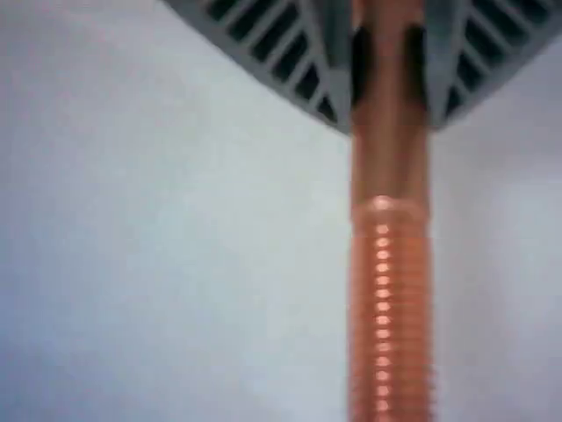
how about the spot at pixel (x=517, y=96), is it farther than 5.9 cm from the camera yep
